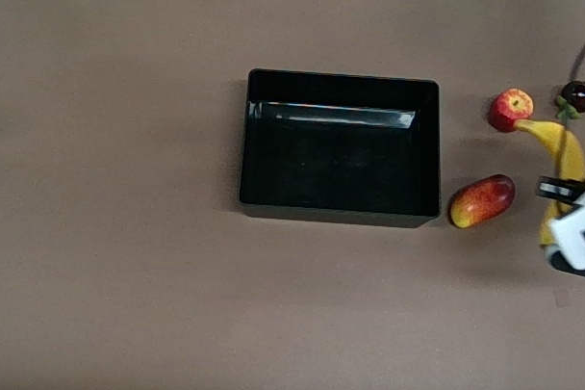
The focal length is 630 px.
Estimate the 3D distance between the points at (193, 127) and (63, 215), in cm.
27.5
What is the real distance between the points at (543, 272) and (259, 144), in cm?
53.0
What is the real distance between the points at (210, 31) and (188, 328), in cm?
56.0
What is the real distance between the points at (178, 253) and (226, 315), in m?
0.133
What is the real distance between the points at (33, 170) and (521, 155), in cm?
87.3
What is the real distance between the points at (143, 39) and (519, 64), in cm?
71.4
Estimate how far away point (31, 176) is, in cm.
111.2
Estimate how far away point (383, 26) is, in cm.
121.2
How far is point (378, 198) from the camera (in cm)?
109.7
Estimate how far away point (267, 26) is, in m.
1.213
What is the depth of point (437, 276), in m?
1.053
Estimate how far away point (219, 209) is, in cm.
109.4
